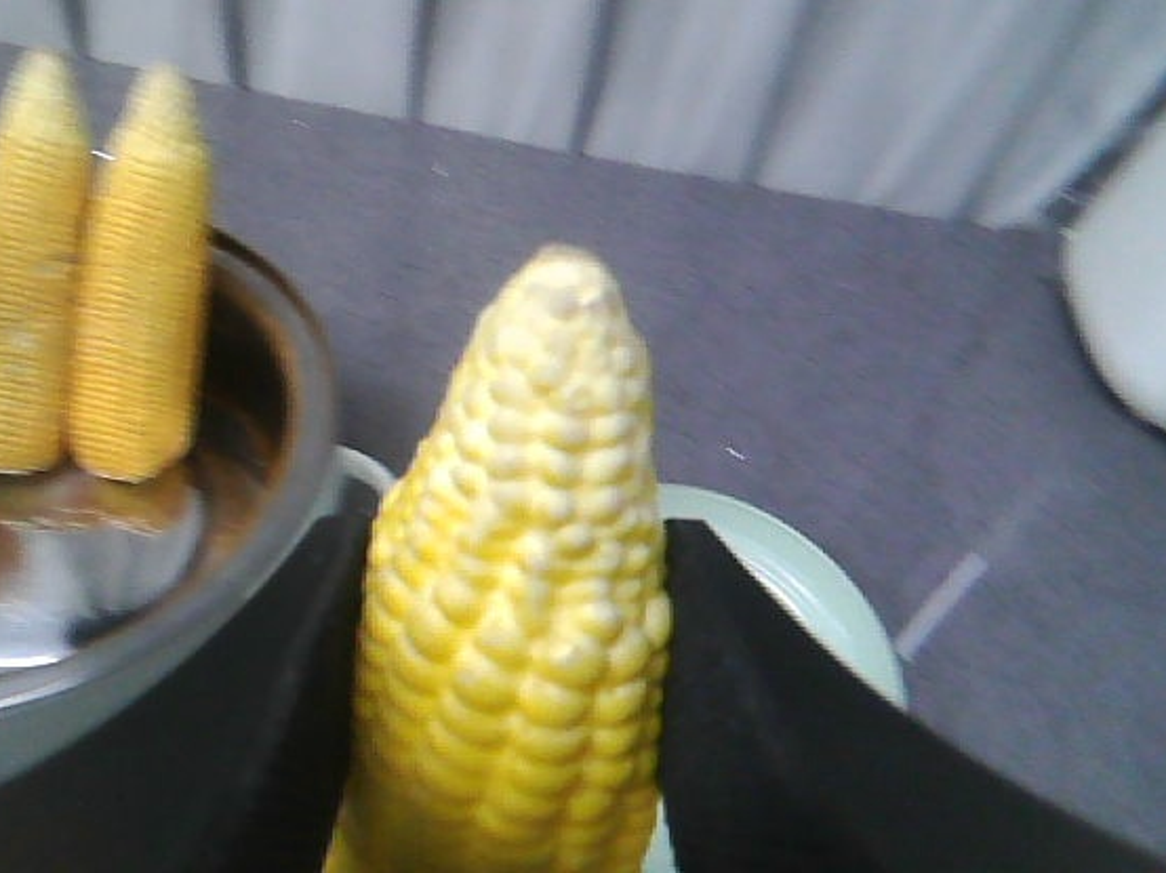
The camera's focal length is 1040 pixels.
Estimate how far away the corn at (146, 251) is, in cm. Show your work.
True size ≈ 17.4 cm
Edge pixels: (126, 480), (163, 67)
Size in the image = √((163 − 126)² + (480 − 67)²) = 415 px
Depth = focal length × true size / size in the image = 1040 × 17.4 / 415 = 43.6 cm
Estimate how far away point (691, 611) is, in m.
0.098
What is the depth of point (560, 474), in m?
0.111
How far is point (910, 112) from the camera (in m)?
0.718
